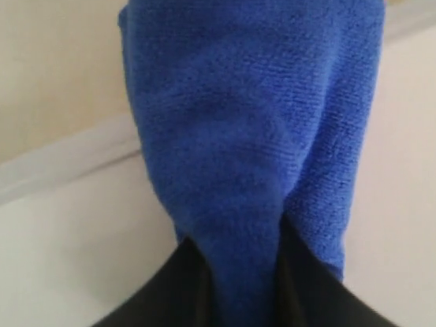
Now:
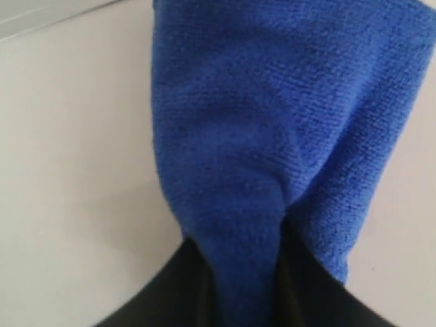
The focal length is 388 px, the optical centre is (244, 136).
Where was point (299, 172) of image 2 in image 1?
moved
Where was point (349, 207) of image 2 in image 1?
moved
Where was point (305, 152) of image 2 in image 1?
moved
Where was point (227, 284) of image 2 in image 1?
moved
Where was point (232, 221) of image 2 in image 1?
moved
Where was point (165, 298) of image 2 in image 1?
on the gripper
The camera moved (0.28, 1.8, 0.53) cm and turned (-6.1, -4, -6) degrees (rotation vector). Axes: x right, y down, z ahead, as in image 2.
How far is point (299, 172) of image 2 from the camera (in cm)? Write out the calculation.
Match in image 1: it moved, so can't triangulate
Depth by eye ~ 10.1 cm
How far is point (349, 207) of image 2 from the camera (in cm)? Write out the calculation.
Match in image 1: it moved, so can't triangulate
Depth by eye ~ 11.7 cm
